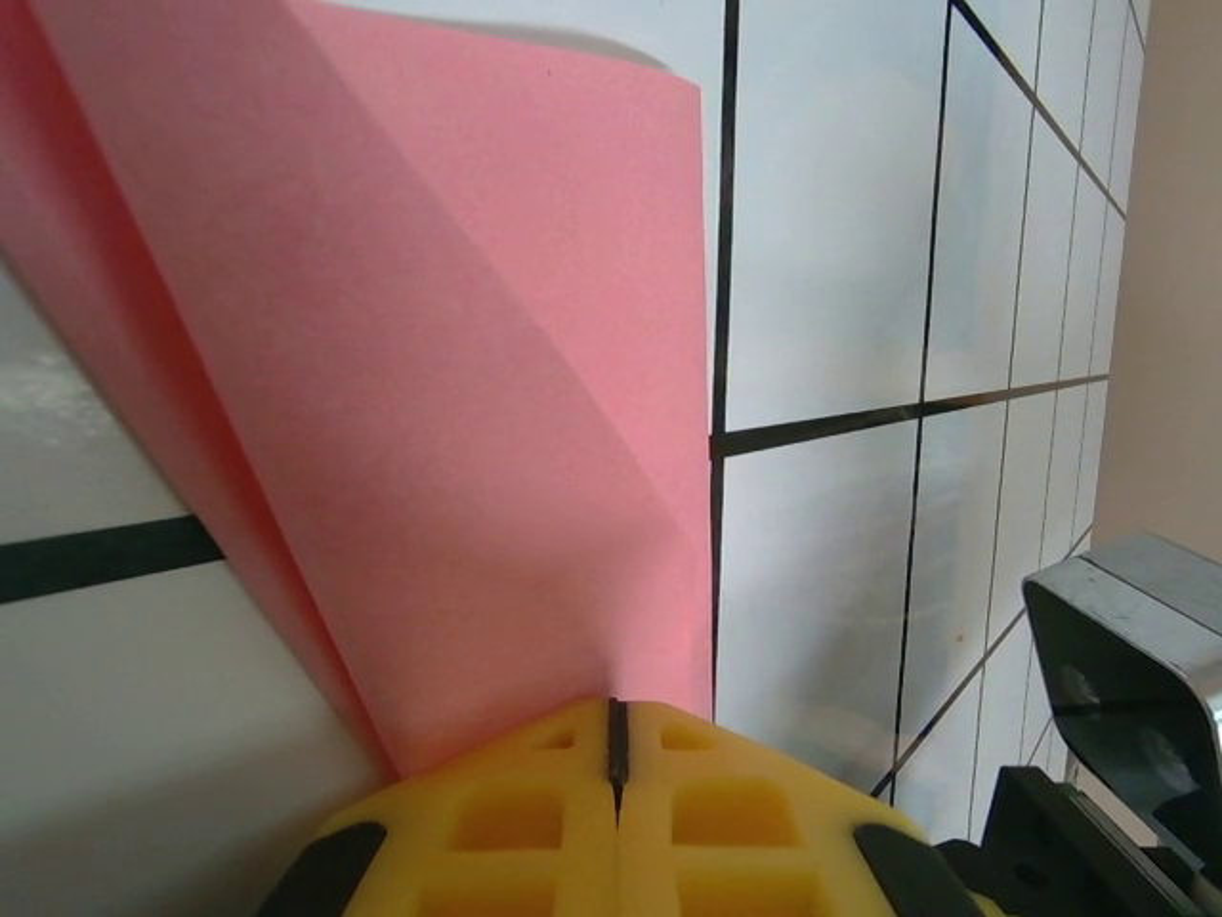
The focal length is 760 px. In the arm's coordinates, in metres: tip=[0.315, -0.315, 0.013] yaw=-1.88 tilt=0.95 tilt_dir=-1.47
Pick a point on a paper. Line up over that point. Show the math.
Paper: at (422, 365)
Spot straight below the gripper: (579, 723)
Offset right in the picture: about -0.024 m
Offset up in the picture: about 0.046 m
Picture right, in the arm's axes = (cos(yaw), sin(yaw)) = (cos(-1.88), sin(-1.88)) = (-0.304, -0.953)
Picture up, in the arm's axes = (-sin(yaw), cos(yaw)) = (0.953, -0.304)
Move = offset right * picture right + offset up * picture up = -0.024 * (-0.304, -0.953) + 0.046 * (0.953, -0.304) = (0.051, 0.009) m
Target = tip + move = (0.315, -0.315) + (0.051, 0.009) = (0.366, -0.306) m
Distance to move = sqrt(0.051^2 + 0.009^2) = 0.052 m
Lined up before the move (within 0.02 m)? 0.052 >= 0.02, so no
